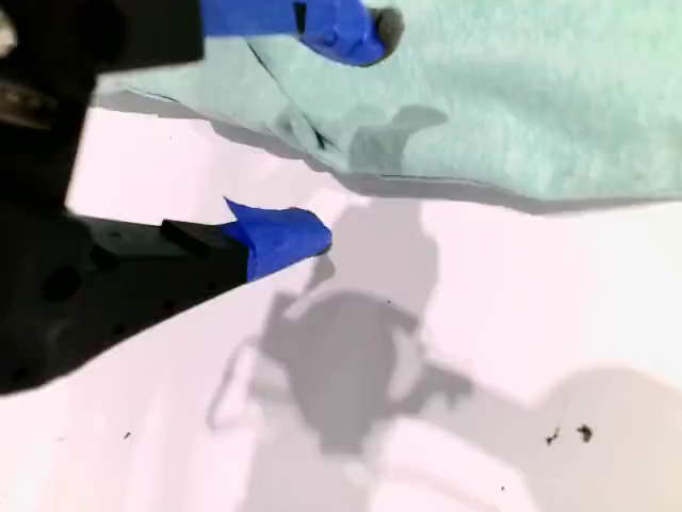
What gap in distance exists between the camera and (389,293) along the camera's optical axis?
0.429ft

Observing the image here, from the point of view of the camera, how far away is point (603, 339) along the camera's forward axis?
10.0 cm

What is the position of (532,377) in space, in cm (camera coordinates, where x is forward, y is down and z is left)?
(10.7, 3.3, -3.9)

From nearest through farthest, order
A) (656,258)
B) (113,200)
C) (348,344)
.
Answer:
(656,258), (348,344), (113,200)

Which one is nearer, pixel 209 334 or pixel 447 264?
pixel 447 264

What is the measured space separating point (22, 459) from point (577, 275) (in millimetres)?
272

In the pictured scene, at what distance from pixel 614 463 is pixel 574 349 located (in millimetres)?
26

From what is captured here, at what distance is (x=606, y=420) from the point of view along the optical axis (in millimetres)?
99

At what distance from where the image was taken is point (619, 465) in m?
0.098

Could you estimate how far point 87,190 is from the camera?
22.3 cm

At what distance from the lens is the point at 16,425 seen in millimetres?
237

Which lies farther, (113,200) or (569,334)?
(113,200)

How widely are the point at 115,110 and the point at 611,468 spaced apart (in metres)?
0.238

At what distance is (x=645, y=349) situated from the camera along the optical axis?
0.097 meters

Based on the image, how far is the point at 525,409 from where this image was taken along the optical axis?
0.107m

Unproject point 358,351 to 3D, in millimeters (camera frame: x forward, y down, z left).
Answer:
(135, 34, 2)

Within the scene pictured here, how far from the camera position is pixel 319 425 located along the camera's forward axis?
0.458 feet

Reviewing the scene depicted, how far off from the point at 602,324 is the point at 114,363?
0.190 metres

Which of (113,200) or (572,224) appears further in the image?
(113,200)

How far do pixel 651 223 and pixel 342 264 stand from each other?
80 mm

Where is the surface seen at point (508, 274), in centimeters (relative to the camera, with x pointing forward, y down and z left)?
(11.2, 0.7, -3.5)

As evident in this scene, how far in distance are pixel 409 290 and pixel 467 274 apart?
18 mm

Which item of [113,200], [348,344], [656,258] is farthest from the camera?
[113,200]
